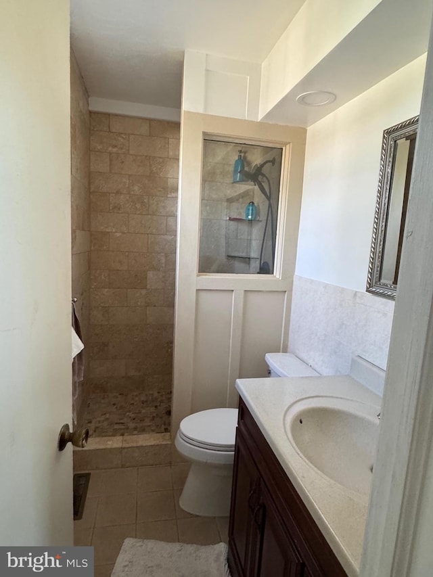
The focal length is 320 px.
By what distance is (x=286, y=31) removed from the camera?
5.04 feet

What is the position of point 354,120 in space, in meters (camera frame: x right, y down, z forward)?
(0.66, -0.81, 1.52)

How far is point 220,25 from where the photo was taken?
156 centimetres

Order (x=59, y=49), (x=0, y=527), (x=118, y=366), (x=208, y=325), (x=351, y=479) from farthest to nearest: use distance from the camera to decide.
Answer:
(x=118, y=366)
(x=208, y=325)
(x=351, y=479)
(x=59, y=49)
(x=0, y=527)

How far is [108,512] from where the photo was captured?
1.76m

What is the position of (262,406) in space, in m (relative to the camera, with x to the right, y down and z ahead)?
(0.17, 0.43, 1.14)

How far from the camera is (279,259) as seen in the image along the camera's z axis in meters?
2.15

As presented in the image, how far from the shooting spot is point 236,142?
2.04 metres

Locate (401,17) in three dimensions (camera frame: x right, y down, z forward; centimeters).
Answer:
(56, -83, 96)

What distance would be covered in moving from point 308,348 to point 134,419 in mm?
1538

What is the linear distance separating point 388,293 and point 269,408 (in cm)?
66

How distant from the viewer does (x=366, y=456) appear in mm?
1080

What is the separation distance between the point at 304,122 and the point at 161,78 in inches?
40.7

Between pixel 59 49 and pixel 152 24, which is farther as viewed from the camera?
pixel 152 24

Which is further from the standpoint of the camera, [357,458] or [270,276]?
[270,276]

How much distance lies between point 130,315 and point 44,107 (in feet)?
7.88

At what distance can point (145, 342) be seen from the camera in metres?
2.98

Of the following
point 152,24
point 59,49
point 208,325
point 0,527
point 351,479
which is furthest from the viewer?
point 208,325

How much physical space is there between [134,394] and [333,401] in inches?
86.6

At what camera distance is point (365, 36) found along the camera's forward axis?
1063 mm

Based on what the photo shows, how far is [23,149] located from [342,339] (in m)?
1.47

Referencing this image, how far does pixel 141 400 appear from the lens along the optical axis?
286cm

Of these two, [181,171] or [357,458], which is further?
[181,171]
